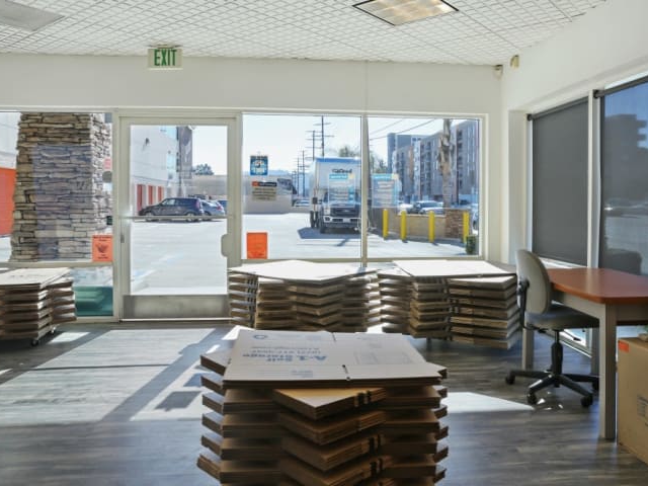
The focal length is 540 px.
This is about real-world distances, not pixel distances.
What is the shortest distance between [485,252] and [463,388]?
2.76 m

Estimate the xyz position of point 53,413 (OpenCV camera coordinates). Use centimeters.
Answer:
(-175, 110, 354)

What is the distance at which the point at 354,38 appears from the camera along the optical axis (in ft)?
17.5

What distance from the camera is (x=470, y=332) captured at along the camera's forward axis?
4898mm

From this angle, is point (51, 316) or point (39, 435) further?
point (51, 316)

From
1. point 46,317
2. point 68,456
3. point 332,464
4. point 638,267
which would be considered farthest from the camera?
point 46,317

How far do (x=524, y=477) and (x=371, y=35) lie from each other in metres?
4.13

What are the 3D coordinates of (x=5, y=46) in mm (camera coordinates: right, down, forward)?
(-3268, -2022, 5637)

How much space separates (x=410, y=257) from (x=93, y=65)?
13.6ft

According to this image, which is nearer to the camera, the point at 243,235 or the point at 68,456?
the point at 68,456

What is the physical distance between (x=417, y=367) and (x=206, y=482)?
151 centimetres

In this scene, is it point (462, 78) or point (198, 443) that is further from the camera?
point (462, 78)

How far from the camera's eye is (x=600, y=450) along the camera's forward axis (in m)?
2.95

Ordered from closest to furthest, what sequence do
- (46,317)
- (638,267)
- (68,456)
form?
(68,456) → (638,267) → (46,317)

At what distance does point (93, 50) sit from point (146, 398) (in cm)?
387

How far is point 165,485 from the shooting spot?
8.56ft

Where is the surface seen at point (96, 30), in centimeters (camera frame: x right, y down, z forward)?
(-214, -200, 516)

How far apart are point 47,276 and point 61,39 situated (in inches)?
93.1

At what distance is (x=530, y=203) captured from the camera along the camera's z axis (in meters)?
6.10

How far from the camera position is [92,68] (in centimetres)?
599

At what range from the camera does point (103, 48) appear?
570 centimetres

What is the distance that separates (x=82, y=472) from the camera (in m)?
2.75

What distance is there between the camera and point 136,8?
459 centimetres
